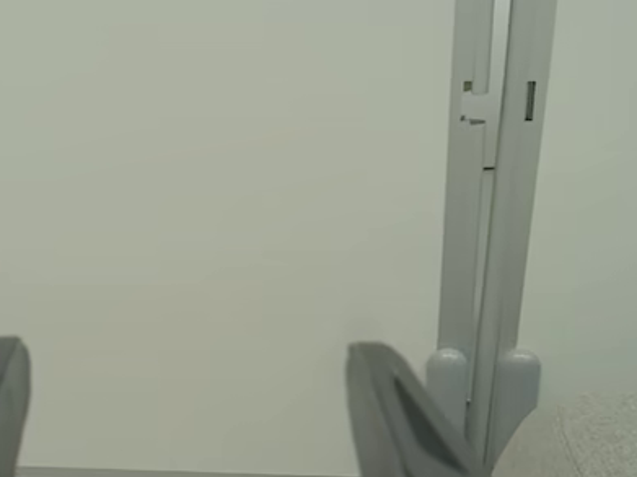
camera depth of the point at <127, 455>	34.9 inches
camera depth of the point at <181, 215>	31.6 inches
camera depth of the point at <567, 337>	33.2 inches
